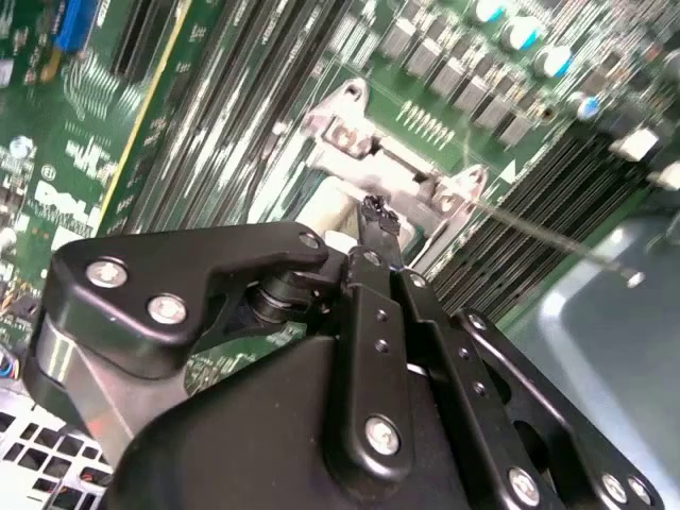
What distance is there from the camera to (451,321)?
0.392 feet

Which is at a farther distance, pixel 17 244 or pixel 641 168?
pixel 17 244

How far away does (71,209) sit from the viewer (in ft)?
0.552

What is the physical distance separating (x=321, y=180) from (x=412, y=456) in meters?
0.111

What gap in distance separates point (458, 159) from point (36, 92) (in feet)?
0.500

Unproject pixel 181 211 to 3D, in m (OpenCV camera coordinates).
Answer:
(-0.062, -0.016, 0.165)

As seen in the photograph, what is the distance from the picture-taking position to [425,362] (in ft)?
0.319

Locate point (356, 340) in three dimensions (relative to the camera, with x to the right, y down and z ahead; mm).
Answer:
(3, 17, 81)

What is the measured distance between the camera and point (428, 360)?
0.096 m

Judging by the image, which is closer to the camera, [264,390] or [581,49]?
[264,390]

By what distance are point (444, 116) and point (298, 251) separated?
7.9 centimetres

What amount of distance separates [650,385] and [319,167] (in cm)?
13.3

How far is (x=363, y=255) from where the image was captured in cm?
12.5

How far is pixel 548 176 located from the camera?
6.23 inches

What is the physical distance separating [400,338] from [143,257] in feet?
0.176

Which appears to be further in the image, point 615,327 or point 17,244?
point 17,244

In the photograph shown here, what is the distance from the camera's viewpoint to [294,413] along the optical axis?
0.068 metres

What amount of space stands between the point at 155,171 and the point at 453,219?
0.379 ft

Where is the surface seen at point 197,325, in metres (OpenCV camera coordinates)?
(-0.024, 0.012, 0.071)

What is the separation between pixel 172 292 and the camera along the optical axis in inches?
2.88

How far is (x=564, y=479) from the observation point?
0.085m

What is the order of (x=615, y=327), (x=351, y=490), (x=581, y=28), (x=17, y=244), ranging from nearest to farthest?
(x=351, y=490)
(x=581, y=28)
(x=615, y=327)
(x=17, y=244)

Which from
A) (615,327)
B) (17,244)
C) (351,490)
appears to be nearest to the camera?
(351,490)
